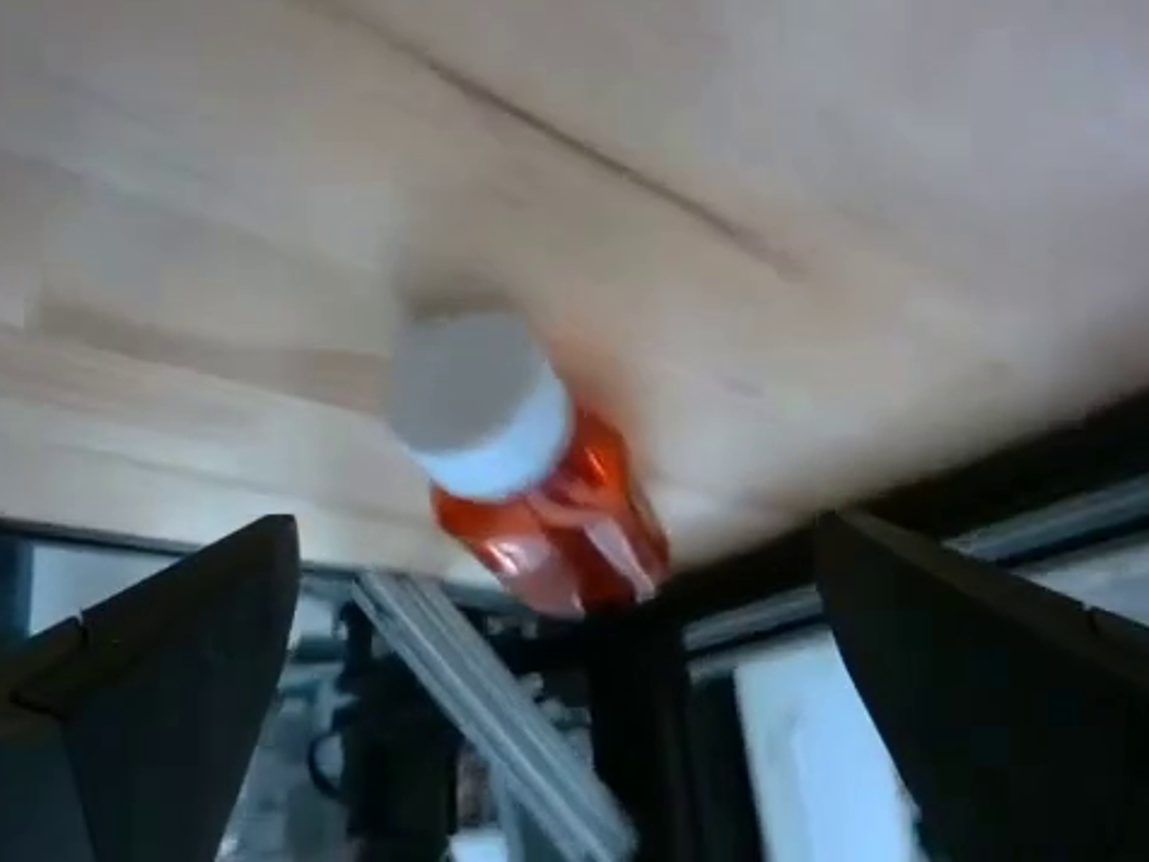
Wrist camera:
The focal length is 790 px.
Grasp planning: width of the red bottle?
40 mm
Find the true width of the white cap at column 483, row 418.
29 mm
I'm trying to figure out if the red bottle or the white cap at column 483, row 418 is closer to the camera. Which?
the white cap
